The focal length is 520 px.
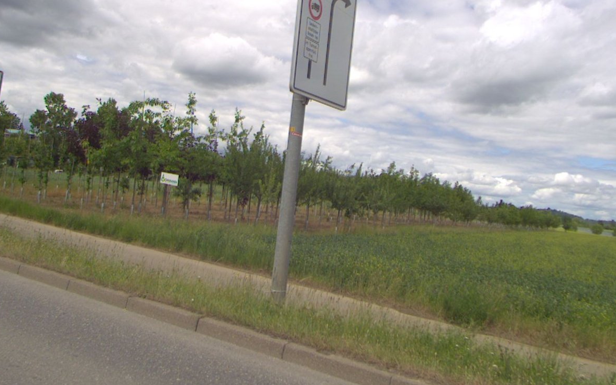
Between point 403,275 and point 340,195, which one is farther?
point 340,195

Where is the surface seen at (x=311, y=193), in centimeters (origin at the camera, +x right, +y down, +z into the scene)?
(13, 3, 2993)

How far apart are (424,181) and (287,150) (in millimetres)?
41763

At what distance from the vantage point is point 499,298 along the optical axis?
459 inches

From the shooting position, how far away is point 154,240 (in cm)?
1569

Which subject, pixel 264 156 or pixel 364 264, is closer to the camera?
pixel 364 264

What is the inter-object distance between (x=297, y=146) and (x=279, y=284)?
1857cm

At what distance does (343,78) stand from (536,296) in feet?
26.9

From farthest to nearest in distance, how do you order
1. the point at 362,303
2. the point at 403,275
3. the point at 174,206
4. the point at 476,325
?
the point at 174,206 → the point at 403,275 → the point at 362,303 → the point at 476,325

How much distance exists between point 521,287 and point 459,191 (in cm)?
7056

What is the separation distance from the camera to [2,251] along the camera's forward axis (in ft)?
23.0

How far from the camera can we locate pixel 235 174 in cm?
2553

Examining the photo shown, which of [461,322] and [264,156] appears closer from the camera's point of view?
[461,322]

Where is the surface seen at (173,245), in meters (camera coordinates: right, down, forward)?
(-4.07, 1.55, 15.28)

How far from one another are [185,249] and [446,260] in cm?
932

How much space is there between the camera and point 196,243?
15.2 meters

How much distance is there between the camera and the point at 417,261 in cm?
1728

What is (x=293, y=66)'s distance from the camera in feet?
17.9

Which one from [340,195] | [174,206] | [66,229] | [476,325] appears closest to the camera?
[476,325]

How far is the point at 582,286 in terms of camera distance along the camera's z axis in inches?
595

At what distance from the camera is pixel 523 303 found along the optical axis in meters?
11.6

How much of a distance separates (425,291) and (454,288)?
28.9 inches

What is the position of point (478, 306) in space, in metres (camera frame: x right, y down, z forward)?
(3.54, 2.29, 11.17)
